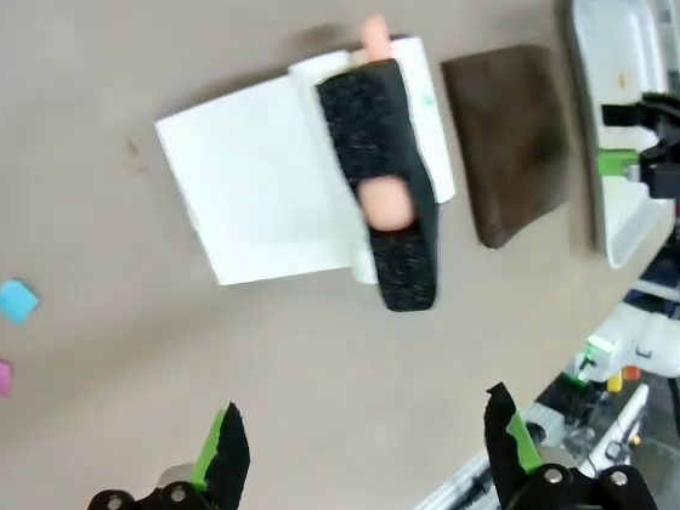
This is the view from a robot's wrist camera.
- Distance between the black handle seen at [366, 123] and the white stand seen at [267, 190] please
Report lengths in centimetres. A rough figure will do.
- The black handle seen at [366, 123] and the white stand seen at [267, 190] are 11 centimetres apart.
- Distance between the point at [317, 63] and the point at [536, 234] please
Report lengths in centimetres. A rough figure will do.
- The point at [317, 63] and the point at [536, 234] are 34 centimetres apart.
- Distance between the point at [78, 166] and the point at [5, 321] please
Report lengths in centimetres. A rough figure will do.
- The point at [78, 166] and the point at [5, 321] are 10 centimetres apart.
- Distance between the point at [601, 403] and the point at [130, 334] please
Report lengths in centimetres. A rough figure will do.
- The point at [601, 403] and the point at [130, 334] are 110 centimetres apart.
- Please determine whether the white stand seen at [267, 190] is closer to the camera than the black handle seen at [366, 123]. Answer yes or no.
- No.
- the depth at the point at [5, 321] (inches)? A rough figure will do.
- The point at [5, 321] is at a depth of 8 inches.
